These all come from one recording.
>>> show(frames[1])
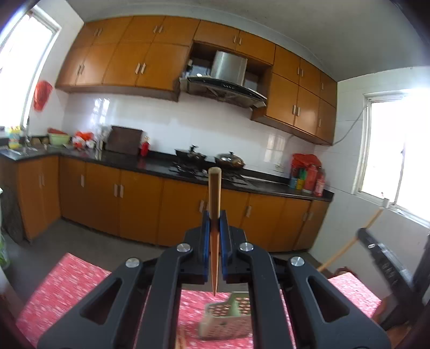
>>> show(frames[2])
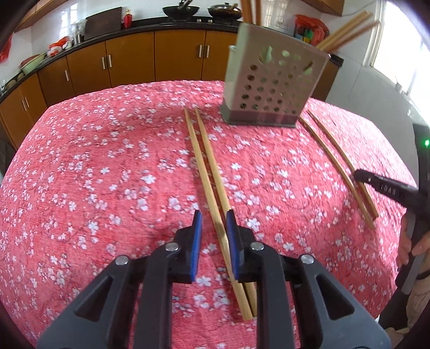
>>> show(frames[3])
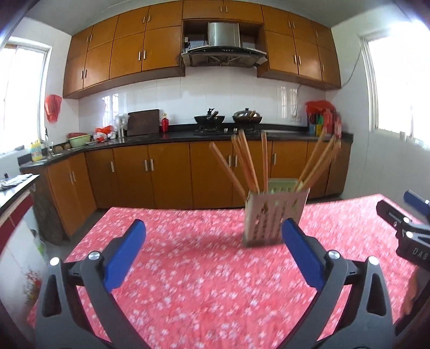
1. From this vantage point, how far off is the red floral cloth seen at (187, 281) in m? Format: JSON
{"result_m": 0.25}
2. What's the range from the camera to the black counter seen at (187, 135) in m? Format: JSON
{"result_m": 1.45}
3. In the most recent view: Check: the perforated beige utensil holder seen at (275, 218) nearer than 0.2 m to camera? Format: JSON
{"result": false}
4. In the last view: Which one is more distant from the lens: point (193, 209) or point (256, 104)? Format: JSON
{"result": "point (256, 104)"}
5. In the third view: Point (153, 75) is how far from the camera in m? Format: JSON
{"result_m": 1.45}
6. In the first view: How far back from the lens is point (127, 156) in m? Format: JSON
{"result_m": 1.48}
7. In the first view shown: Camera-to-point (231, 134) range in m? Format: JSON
{"result_m": 1.83}
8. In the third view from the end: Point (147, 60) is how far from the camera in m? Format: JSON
{"result_m": 1.19}
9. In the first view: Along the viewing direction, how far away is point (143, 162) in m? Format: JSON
{"result_m": 1.44}
